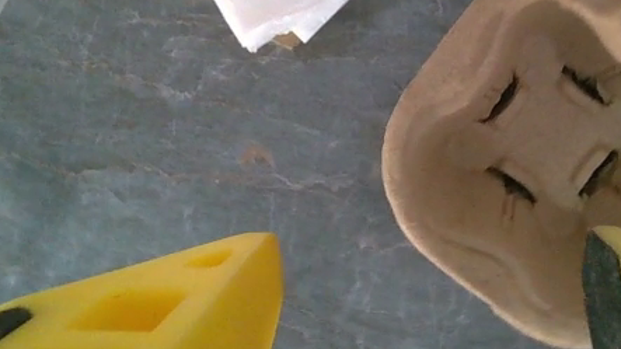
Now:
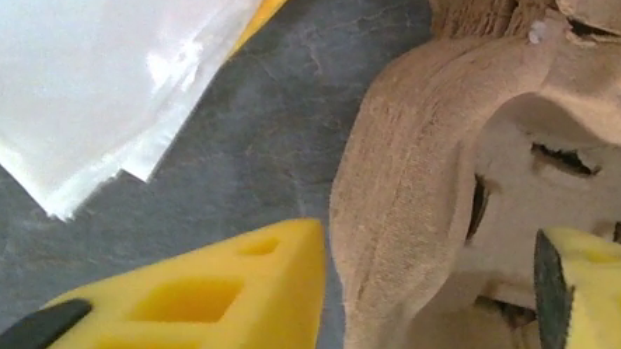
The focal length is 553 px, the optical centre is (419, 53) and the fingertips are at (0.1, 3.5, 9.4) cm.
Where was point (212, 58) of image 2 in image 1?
out of view
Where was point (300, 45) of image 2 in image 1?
out of view
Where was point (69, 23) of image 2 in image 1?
out of view
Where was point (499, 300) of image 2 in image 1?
[504, 172]
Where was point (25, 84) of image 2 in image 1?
out of view
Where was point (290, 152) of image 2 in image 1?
[404, 69]
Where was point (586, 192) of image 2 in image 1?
[595, 115]
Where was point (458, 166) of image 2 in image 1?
[497, 29]
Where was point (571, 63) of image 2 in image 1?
out of view
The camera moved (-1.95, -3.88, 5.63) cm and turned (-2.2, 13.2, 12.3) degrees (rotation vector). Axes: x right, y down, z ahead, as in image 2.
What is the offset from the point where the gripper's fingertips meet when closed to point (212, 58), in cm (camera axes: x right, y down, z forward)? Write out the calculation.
Same point in image 1: out of view, so can't triangulate
Depth ≈ 18.6 cm
Right of the camera = (x - centre x) · depth / focal length = (212 - 419) · 18.6 / 553 = -7.0 cm
Down from the camera = (y - centre y) · depth / focal length = (58 - 53) · 18.6 / 553 = 0.2 cm
Offset = (right, down, depth) - fingertips = (-7.0, 0.2, 18.6) - (0.1, 3.5, 9.4) = (-7.1, -3.3, 9.2) cm
Between the fingers? no
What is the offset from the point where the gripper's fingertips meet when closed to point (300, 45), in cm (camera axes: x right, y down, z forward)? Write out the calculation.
Same point in image 1: out of view, so can't triangulate
Depth ≈ 25.7 cm
Right of the camera = (x - centre x) · depth / focal length = (300 - 419) · 25.7 / 553 = -5.5 cm
Down from the camera = (y - centre y) · depth / focal length = (45 - 53) · 25.7 / 553 = -0.4 cm
Offset = (right, down, depth) - fingertips = (-5.5, -0.4, 25.7) - (0.1, 3.5, 9.4) = (-5.6, -3.9, 16.3) cm
Between the fingers? no
